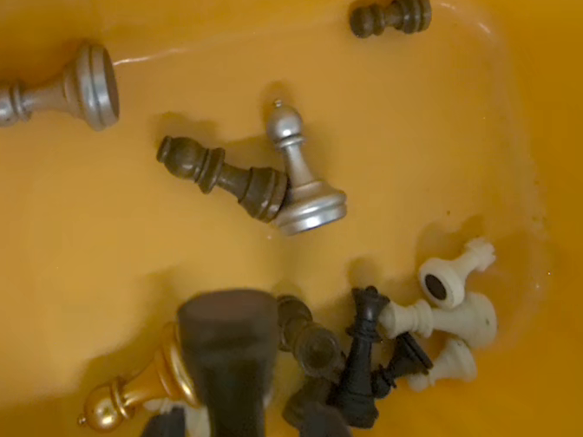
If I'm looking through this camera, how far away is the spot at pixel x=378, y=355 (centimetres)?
From the viewpoint of this photo, the spot at pixel x=378, y=355 is 22.7 cm away.
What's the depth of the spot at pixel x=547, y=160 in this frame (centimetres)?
The depth of the spot at pixel x=547, y=160 is 23.6 cm.
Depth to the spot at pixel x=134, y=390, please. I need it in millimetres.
From the lens, the spot at pixel x=134, y=390 is about 185 mm away.
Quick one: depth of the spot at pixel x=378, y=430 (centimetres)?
The depth of the spot at pixel x=378, y=430 is 22.2 cm.
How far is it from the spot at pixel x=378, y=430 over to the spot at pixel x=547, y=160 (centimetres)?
Measured point to point, the spot at pixel x=378, y=430 and the spot at pixel x=547, y=160 are 11.5 cm apart.
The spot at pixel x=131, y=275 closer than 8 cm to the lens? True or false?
False.
